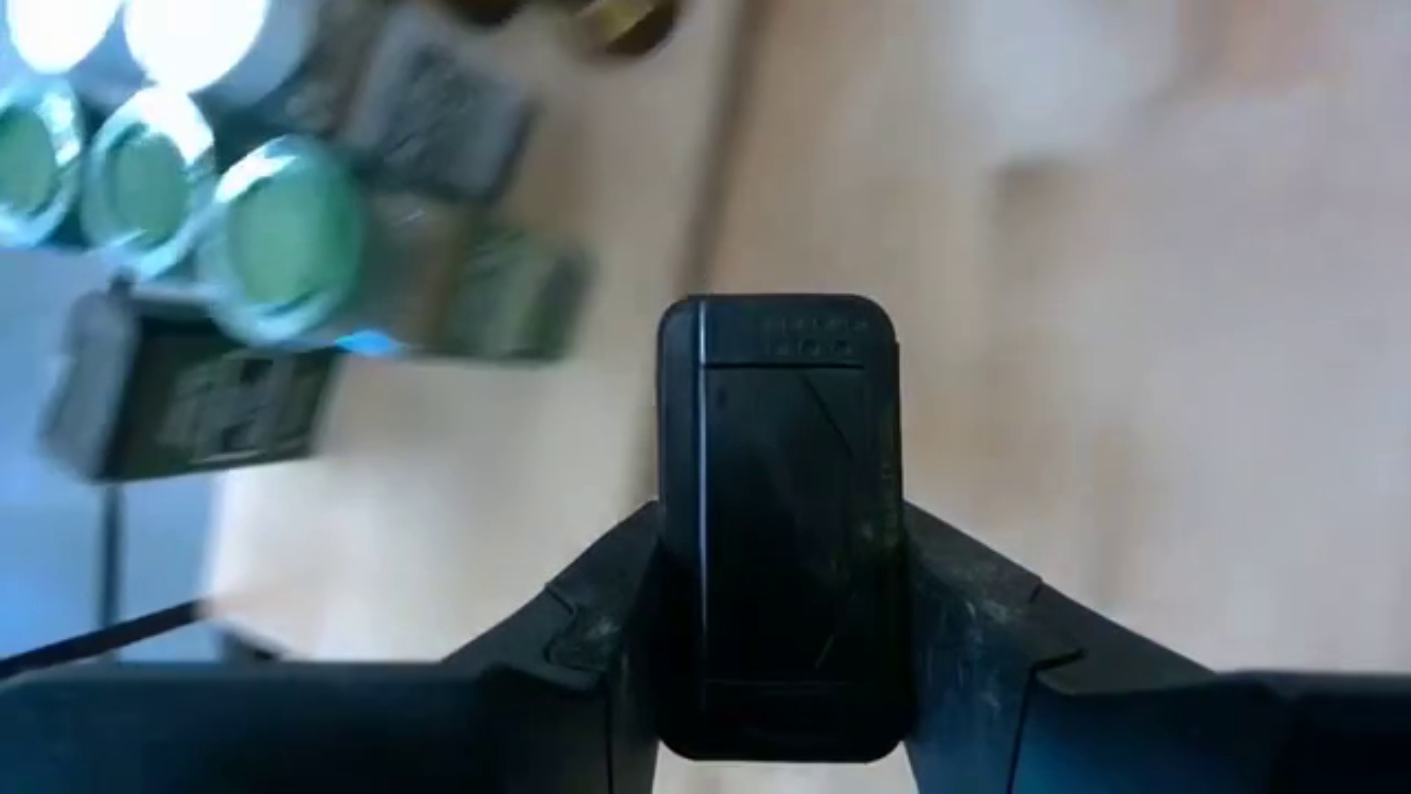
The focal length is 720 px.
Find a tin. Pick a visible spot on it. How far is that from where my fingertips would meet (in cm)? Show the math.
Where the fingertips would meet: pixel (777, 527), depth ≈ 11.0 cm
Tin: pixel (777, 508), depth ≈ 8.4 cm
Ahead = object depth − fingertip depth = 8.4 − 11.0 = -2.6 cm
Right of the fingertips ≈ -0.2 cm
Down from the fingertips ≈ -0.7 cm
Total distance = √(ahead² + right² + down²) = √((-2.6)² + (-0.2)² + (-0.7)²) = 2.7 cm
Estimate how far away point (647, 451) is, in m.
0.248
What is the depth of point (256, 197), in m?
0.161
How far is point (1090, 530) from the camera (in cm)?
24.2
